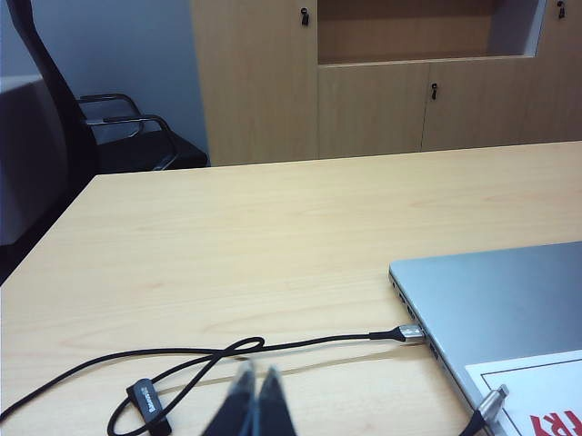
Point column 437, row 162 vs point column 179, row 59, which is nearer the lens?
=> point column 437, row 162
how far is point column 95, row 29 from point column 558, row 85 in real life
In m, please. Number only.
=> 2.28
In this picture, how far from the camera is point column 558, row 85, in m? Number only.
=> 2.01
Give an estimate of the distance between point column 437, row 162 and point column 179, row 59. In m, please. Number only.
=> 1.83
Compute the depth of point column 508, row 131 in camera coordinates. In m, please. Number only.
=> 2.08
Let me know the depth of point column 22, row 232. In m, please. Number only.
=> 1.71
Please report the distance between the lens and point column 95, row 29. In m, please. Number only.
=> 2.03
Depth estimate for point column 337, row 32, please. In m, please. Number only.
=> 2.19
